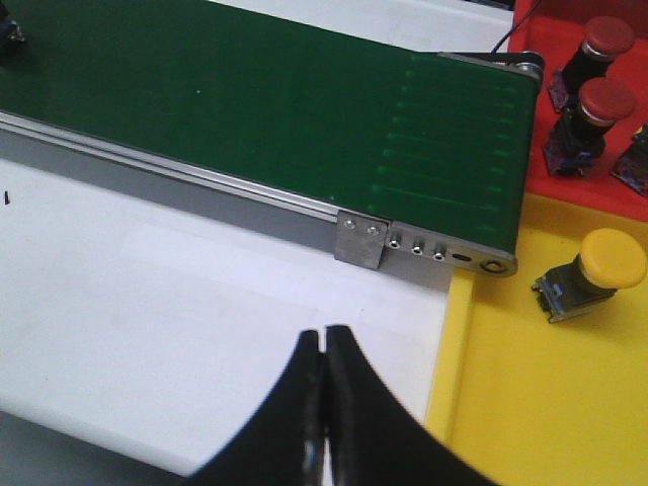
TCP vertical move in camera frame for the red button at 609,34:
up
the yellow button at 613,258 side relative to gripper (left/right):
right
the yellow tray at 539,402 depth from viewpoint (cm):
32.6
the yellow tray L-R distance from jaws (cm; positive means right):
13.7
fingertip-to-red button at 609,34 lateral offset (cm; count right as positive):
21.4
Wrist image vertical direction from the gripper axis for the yellow tray:
down
